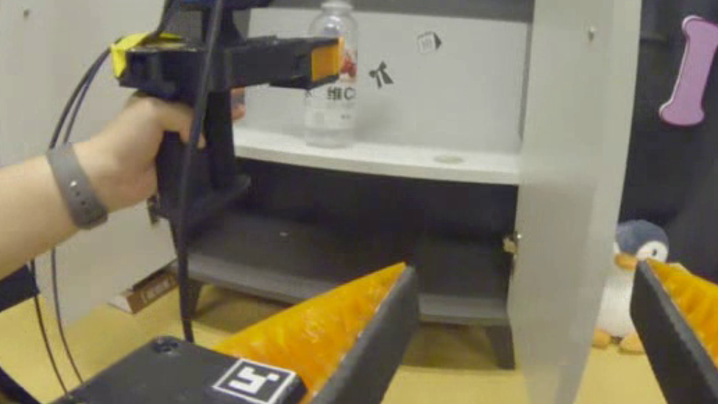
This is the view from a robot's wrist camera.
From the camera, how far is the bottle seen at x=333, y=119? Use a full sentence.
Seen from the camera, the bottle seen at x=333, y=119 lies at a depth of 550 mm.
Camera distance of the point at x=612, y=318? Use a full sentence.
The point at x=612, y=318 has a depth from the camera of 659 mm.
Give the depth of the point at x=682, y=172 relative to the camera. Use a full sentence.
In camera coordinates, the point at x=682, y=172 has a depth of 861 mm.
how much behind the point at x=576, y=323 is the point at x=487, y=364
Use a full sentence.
The depth gap between the point at x=576, y=323 and the farther point at x=487, y=364 is 381 mm.
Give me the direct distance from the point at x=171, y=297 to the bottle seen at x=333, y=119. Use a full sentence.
The distance of the point at x=171, y=297 from the bottle seen at x=333, y=119 is about 485 mm.
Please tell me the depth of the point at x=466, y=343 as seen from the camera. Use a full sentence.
The depth of the point at x=466, y=343 is 686 mm.
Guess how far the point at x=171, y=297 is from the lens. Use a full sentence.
The distance between the camera and the point at x=171, y=297 comes out to 736 mm.
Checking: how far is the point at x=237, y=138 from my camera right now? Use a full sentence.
The point at x=237, y=138 lies at roughly 606 mm from the camera.
